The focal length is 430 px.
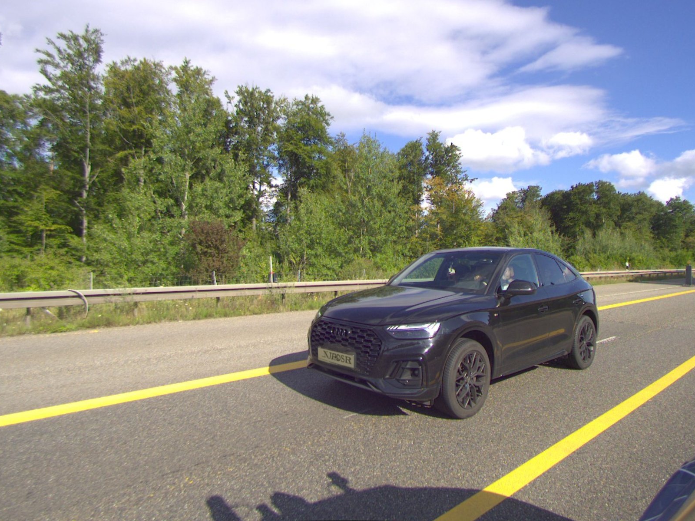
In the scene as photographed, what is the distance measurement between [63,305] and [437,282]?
7939 millimetres

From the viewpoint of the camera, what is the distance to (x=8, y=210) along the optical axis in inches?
1994

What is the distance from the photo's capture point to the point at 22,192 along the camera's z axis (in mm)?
49573

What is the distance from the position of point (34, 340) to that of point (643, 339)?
426 inches

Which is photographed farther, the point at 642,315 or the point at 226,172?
the point at 226,172

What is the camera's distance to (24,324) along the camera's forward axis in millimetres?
8543

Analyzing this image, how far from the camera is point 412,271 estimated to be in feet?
19.4

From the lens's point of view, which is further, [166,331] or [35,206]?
[35,206]

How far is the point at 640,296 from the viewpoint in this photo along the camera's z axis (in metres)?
16.8

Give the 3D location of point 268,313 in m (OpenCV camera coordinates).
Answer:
(-2.01, 1.29, 10.97)

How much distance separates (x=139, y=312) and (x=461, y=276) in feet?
24.6

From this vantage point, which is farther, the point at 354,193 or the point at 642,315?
the point at 354,193

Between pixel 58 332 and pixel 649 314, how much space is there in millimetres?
13796

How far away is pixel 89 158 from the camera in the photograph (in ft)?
159

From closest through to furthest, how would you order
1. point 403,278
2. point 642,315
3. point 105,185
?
point 403,278, point 642,315, point 105,185

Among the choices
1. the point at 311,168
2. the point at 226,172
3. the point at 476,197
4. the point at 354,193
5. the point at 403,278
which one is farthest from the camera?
the point at 476,197

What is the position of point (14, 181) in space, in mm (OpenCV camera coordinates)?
(-38542, -8840, 49643)

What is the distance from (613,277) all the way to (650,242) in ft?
178

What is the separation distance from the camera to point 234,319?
9.84 meters

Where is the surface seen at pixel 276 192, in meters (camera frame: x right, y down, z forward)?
(-11.11, -10.24, 66.68)

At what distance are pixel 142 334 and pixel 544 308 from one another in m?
6.76

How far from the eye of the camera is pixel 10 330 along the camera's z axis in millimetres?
8071

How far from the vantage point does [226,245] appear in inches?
777
